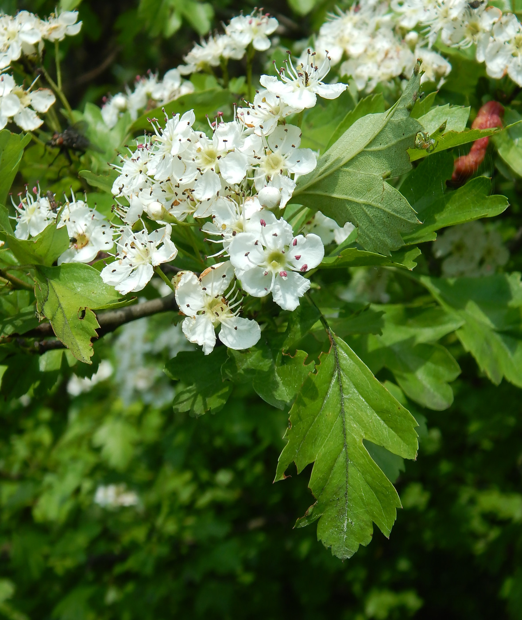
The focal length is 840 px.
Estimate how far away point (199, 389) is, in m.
0.156
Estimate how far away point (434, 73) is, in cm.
18.9
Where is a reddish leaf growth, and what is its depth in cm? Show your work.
Location: (478, 145)
Opposite edges: (458, 182), (497, 102)
Apparent size = √((497 - 458)² + (182 - 102)²) = 89 px
Actual size ≈ 1.8 cm
Distance from the camera = focal length × actual size / apparent size = 840 × 1.8 / 89 = 17.0 cm
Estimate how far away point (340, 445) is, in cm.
15.0
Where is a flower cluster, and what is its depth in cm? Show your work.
Location: (227, 206)
Opposite edges: (183, 328), (289, 60)
Apparent size = √((289 - 183)² + (328 - 60)²) = 288 px
Actual size ≈ 5.1 cm
Distance from the camera = focal length × actual size / apparent size = 840 × 5.1 / 288 = 14.9 cm
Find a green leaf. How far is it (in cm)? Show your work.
Location: (344, 450)
Opposite edges: (337, 336), (351, 554)
Apparent size = √((351 - 337)² + (554 - 336)²) = 218 px
Actual size ≈ 3.9 cm
Distance from the camera = focal length × actual size / apparent size = 840 × 3.9 / 218 = 15.0 cm
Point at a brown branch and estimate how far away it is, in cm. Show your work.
Location: (103, 322)
Opposite edges: (20, 342), (175, 300)
Apparent size = √((175 - 20)² + (342 - 300)²) = 161 px
Actual size ≈ 3.2 cm
Distance from the camera = focal length × actual size / apparent size = 840 × 3.2 / 161 = 16.7 cm
